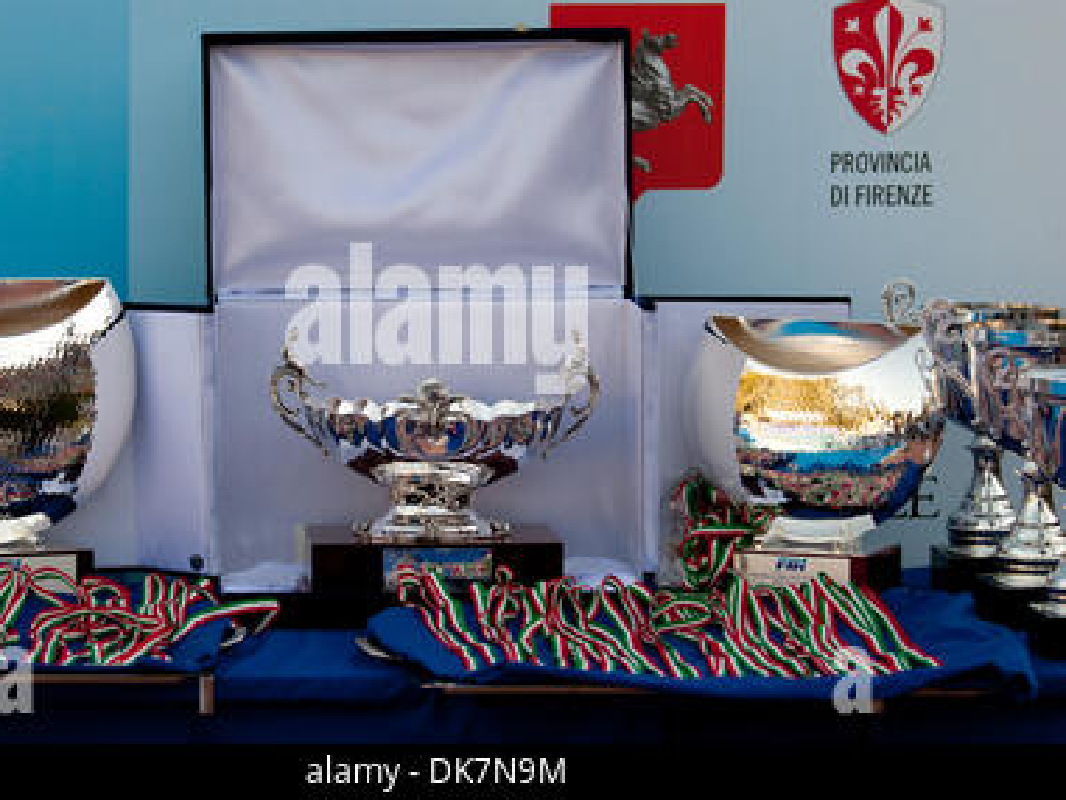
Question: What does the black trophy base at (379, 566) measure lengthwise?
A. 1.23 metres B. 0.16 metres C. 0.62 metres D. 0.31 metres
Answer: D. 0.31 metres

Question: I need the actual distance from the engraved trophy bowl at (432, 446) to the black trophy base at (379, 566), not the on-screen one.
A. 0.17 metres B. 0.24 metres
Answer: A. 0.17 metres

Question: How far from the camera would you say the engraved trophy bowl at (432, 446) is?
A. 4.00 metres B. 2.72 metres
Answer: B. 2.72 metres

